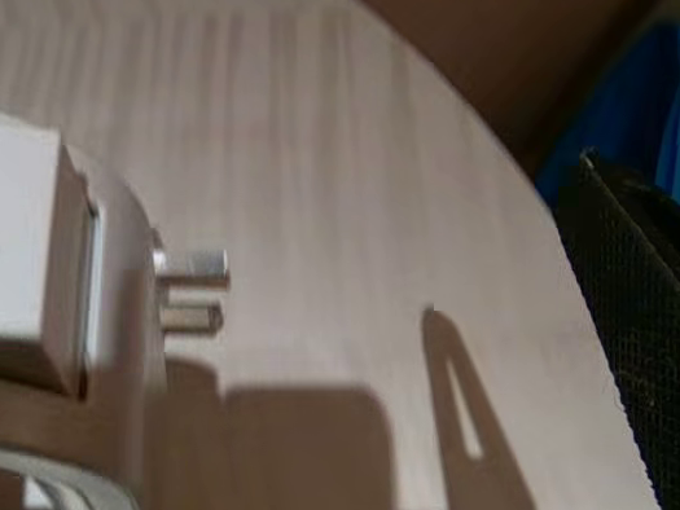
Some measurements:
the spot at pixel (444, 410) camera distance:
252 mm
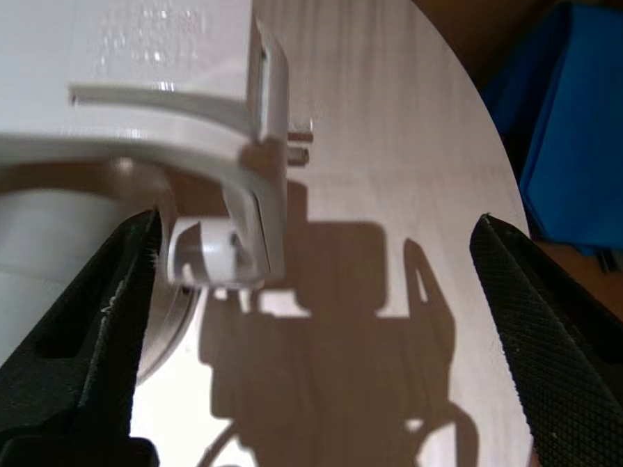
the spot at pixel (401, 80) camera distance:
277 mm
